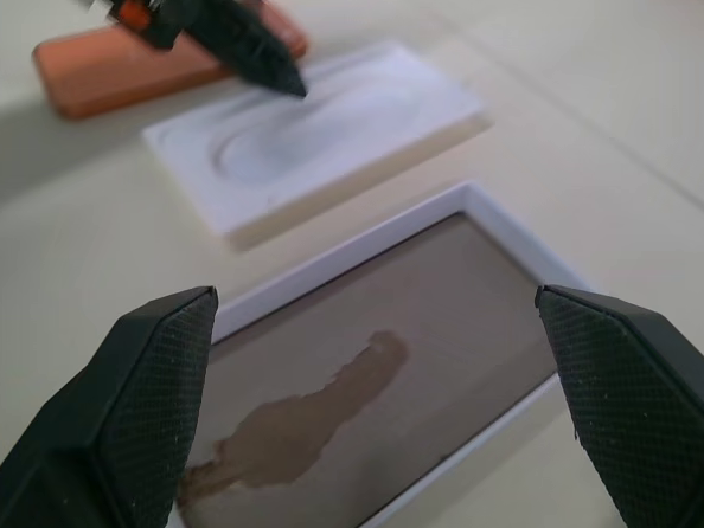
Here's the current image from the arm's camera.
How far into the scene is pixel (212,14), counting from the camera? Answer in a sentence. Its depth is about 0.241 m.
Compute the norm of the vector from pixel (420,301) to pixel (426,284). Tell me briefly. Just about 0.010 m.
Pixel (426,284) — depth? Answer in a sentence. The camera is 0.225 m from pixel (426,284).
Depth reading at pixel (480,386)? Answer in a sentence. Its depth is about 0.191 m.
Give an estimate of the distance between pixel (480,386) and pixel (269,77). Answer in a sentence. I get 0.211 m.
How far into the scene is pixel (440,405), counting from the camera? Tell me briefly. Roughly 0.186 m from the viewpoint.
